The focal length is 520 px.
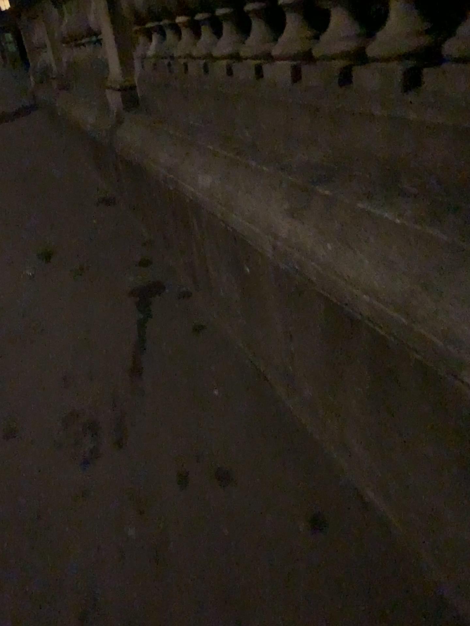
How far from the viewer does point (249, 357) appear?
1994 mm

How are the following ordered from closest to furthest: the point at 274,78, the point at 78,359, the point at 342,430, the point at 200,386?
the point at 342,430 < the point at 274,78 < the point at 200,386 < the point at 78,359

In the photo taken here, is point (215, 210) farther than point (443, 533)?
Yes

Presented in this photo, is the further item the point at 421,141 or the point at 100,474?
the point at 100,474

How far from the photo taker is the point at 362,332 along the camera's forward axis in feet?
3.77

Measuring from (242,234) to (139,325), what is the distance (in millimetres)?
903

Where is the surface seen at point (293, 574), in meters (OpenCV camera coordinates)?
(0.15, 0.66, 1.27)

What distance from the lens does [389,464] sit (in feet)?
4.05

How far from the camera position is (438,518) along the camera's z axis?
111 centimetres

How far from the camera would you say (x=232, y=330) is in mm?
2072

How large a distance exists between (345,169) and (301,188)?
0.42 ft

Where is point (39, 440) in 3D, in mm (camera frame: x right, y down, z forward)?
(-677, 466, 1805)

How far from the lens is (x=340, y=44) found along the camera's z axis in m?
1.43

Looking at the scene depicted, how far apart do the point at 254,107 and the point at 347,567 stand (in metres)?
1.44

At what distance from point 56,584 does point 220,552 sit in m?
0.43

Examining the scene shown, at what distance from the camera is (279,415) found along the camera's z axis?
5.74 feet

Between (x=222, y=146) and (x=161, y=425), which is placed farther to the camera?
(x=222, y=146)

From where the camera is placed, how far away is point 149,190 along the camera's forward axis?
8.93ft

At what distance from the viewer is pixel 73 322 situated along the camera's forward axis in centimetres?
245

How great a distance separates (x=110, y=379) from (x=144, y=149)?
1.26 metres

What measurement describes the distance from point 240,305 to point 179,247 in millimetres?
726

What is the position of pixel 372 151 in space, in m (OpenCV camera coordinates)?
(0.34, -0.38, 1.26)

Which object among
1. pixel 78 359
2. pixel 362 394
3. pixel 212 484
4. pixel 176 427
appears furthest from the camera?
pixel 78 359
